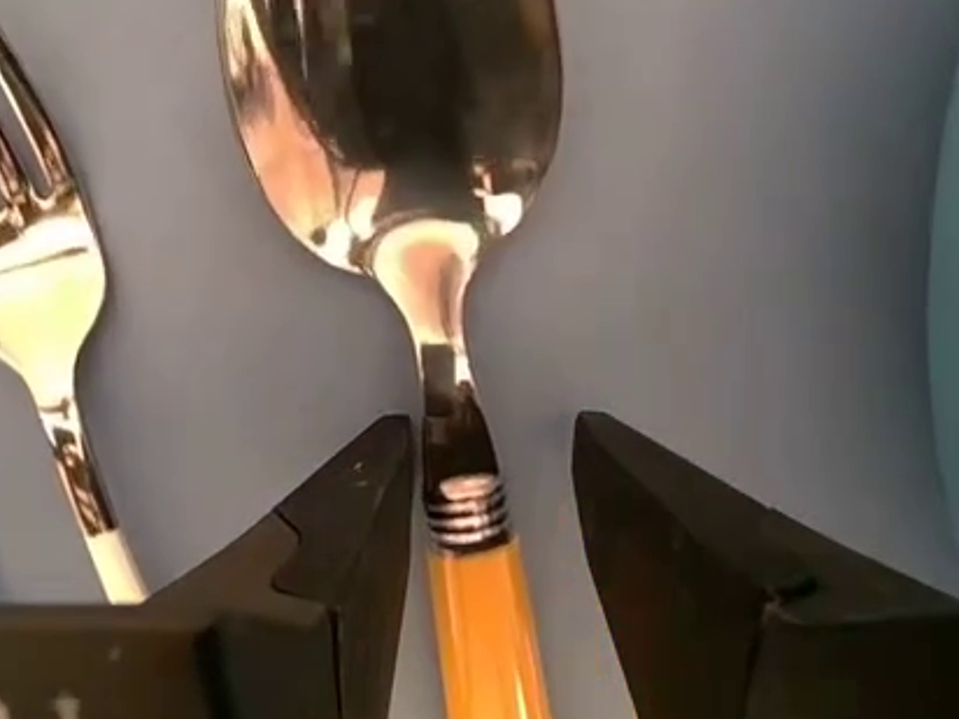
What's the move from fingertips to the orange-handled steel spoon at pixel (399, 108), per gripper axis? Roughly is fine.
The orange-handled steel spoon at pixel (399, 108) is 0.01 m to the left, 0.05 m up and 0.00 m forward.

